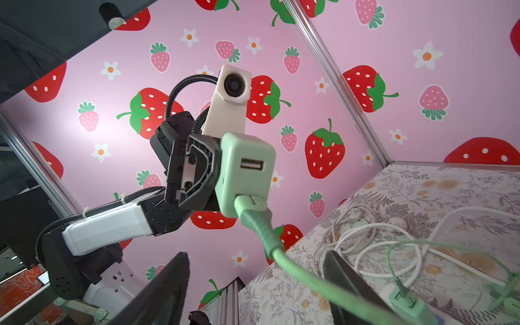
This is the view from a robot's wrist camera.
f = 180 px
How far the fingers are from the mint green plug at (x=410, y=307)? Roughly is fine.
11 in
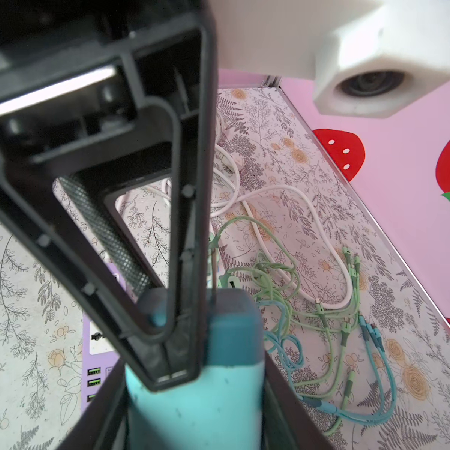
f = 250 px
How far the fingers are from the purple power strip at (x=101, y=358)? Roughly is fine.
9 in
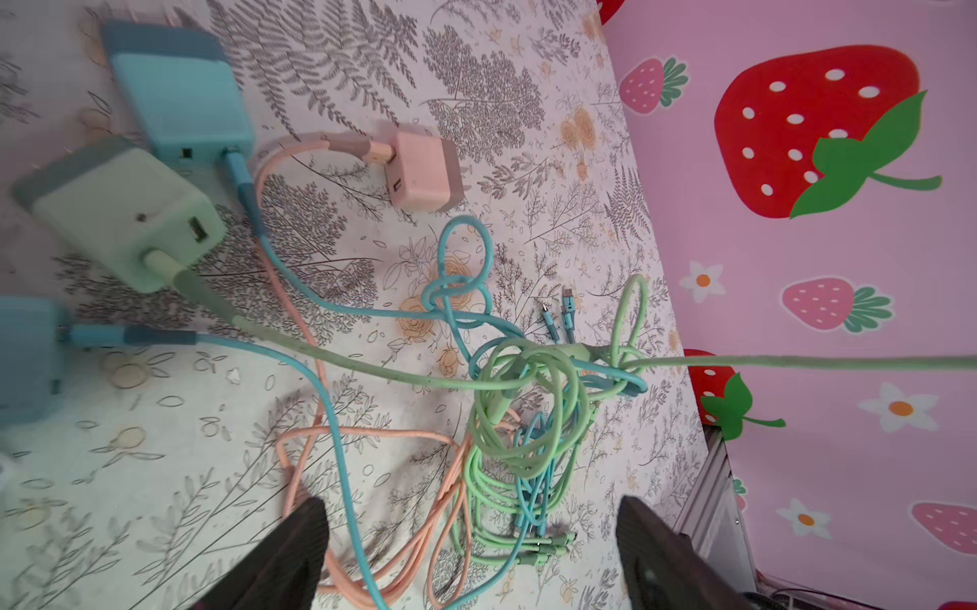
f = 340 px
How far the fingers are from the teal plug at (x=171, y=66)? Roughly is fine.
8 in
